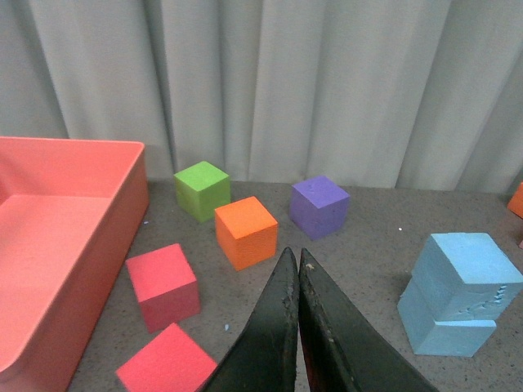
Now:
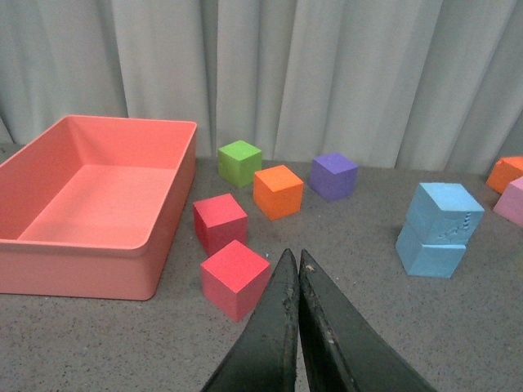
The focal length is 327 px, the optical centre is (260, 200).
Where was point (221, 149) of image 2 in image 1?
[178, 174]
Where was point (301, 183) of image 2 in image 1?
[274, 224]
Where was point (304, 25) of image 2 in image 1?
[276, 15]
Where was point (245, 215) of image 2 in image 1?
[193, 277]
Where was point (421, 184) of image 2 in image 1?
[433, 236]
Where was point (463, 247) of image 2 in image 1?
[493, 323]
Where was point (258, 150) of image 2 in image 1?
[224, 175]
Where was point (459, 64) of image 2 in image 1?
[477, 62]
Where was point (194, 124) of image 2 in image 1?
[140, 144]
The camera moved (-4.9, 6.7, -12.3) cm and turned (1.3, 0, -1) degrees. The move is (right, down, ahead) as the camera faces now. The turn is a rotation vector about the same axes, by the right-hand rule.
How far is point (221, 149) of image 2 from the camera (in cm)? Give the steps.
Match in image 1: (178, 174)
Lens distortion: small
Corrected for the turn = (178, 174) rotated by (-1.3, 0, 1) degrees = (179, 180)
Parallax in x = 179 − 221 = -42 px
Pixels from centre = 179 − 260 = -81 px
Depth = (focal length × move right − pixels from centre × move ahead) ÷ parallax = (327 × (-4.9) − (-81) × (-12.3)) ÷ (-42) = (-1602.3 − 996.3) ÷ (-42) = -2598.6 ÷ (-42) = 61.9 cm
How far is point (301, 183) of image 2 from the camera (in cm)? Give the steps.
Match in image 1: (274, 224)
Lens distortion: small
Corrected for the turn = (274, 224) rotated by (-1.3, 0, 1) degrees = (274, 232)
Parallax in y = 232 − 183 = 49 px
Pixels from centre = 232 − 200 = 32 px
Depth = (focal length × move down − pixels from centre × move ahead) ÷ parallax = (327 × 6.7 − 32 × (-12.3)) ÷ 49 = (2190.9 − (-393.6)) ÷ 49 = 2584.5 ÷ 49 = 52.7 cm
